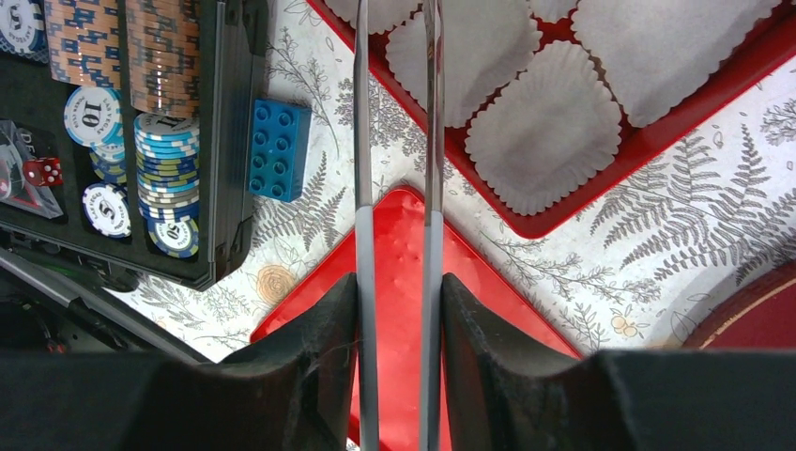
> Figure out whether the white cloth at pixel x=673, y=249 lies left or right of the hand.
Right!
> How far forward must the end effector still travel before its fingertips come level with the white cloth at pixel x=673, y=249? A rough figure will do.
3 in or so.
